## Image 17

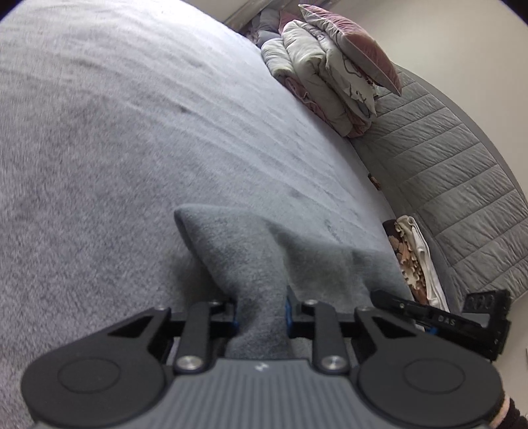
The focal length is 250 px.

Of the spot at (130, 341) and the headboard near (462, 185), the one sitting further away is the headboard near (462, 185).
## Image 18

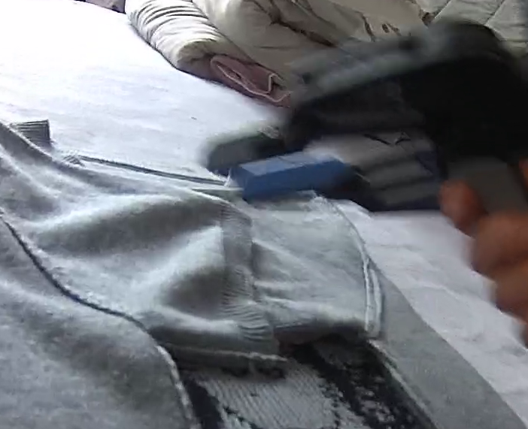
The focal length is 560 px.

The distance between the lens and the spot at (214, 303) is 0.261 m.
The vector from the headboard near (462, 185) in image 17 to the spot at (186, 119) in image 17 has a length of 1.089 m.
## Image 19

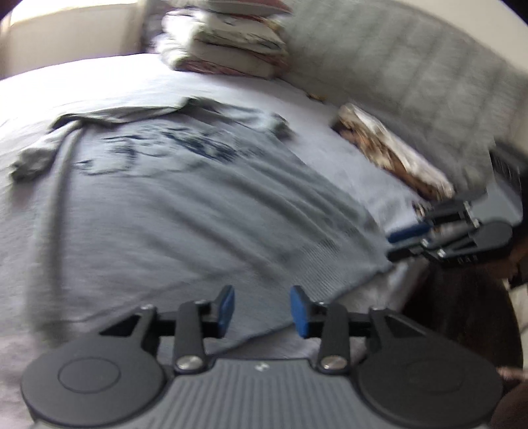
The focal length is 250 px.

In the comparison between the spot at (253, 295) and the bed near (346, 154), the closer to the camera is the spot at (253, 295).
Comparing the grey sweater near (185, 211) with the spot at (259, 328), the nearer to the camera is the spot at (259, 328).
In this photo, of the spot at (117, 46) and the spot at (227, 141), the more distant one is the spot at (117, 46).
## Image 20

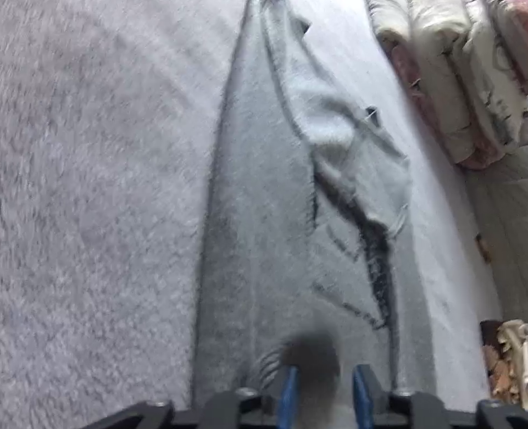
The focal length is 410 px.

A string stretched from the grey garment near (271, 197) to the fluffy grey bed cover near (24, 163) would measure 0.149 m.
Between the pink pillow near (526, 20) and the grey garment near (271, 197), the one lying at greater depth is the pink pillow.
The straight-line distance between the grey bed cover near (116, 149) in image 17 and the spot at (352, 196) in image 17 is 0.557 m.
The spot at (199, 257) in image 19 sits 0.219 m from the camera.
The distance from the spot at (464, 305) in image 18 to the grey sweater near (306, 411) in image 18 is 0.291 m.
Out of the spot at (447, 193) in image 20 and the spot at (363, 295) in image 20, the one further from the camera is the spot at (447, 193) in image 20.
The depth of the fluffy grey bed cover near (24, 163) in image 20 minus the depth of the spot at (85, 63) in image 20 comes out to -0.041 m.
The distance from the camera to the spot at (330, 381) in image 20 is 0.226 m.
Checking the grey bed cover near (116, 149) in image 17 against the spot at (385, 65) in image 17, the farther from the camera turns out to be the spot at (385, 65) in image 17.
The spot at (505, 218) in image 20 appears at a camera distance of 1.054 m.
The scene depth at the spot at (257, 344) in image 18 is 0.247 m.
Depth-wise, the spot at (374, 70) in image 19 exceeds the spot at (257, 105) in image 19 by 0.131 m.
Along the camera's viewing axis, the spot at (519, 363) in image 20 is 0.570 m out.
